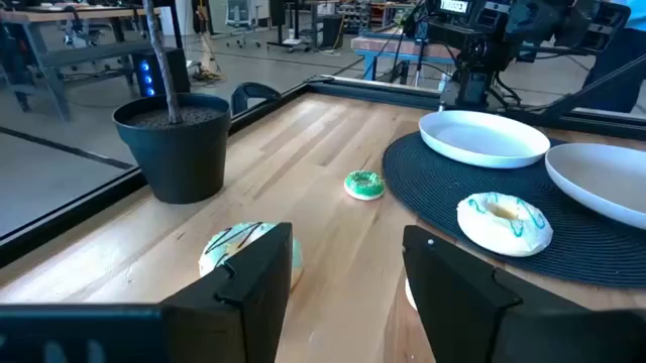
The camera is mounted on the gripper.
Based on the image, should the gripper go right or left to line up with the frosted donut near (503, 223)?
right
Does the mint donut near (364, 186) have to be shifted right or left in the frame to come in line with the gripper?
left
